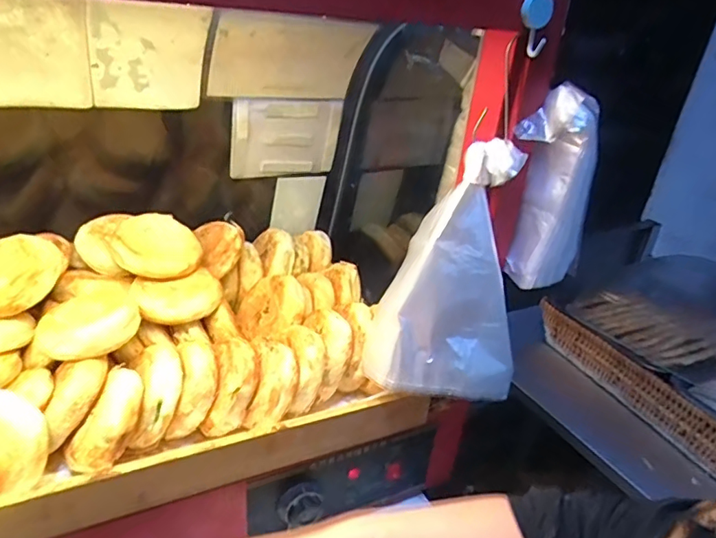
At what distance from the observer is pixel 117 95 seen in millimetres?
637

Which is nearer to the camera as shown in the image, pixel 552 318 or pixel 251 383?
pixel 251 383

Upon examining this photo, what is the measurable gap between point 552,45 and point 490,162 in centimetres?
11.3

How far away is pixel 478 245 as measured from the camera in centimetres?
52.5

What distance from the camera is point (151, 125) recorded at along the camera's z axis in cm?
83.2

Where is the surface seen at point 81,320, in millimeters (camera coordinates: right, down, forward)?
(-289, 54, 556)

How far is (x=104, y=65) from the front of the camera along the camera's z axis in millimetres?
596

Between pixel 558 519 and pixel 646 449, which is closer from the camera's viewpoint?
pixel 558 519

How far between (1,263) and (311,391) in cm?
36.3

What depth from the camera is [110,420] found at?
19.44 inches

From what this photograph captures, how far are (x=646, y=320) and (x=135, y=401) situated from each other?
0.962m

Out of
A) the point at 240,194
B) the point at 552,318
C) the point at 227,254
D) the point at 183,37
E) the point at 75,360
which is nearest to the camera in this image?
the point at 75,360

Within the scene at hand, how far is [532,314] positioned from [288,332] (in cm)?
76.0

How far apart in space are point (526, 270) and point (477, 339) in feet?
0.287

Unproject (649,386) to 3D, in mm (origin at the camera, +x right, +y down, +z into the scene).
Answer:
(541, 218, 988)

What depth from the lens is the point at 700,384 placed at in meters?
0.949

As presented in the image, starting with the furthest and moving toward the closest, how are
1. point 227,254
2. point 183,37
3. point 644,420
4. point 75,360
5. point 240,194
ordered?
point 644,420, point 240,194, point 227,254, point 183,37, point 75,360

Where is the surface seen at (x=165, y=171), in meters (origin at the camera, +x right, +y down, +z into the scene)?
(-0.285, -0.144, 0.787)

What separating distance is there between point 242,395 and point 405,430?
0.200 metres

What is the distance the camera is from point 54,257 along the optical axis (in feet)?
1.920

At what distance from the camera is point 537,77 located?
48.4 cm

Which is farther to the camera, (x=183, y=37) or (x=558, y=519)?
(x=183, y=37)

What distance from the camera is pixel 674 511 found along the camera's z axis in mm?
323
